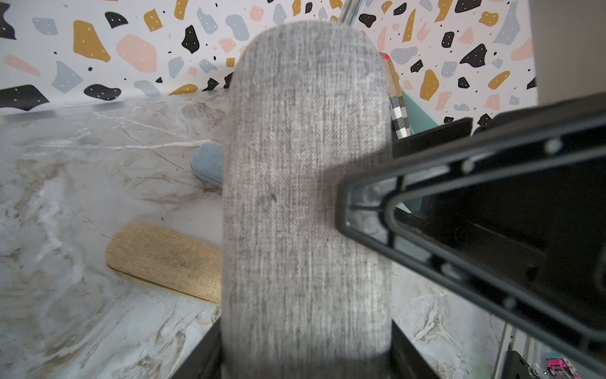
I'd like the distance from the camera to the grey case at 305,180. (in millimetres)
69 mm.
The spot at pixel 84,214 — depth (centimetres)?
27.1 cm.
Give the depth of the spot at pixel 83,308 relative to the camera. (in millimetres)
227 mm.
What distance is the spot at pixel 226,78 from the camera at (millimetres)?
501 mm.
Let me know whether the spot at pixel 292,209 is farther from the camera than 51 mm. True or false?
True.
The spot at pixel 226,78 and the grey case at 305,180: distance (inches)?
20.9 in.
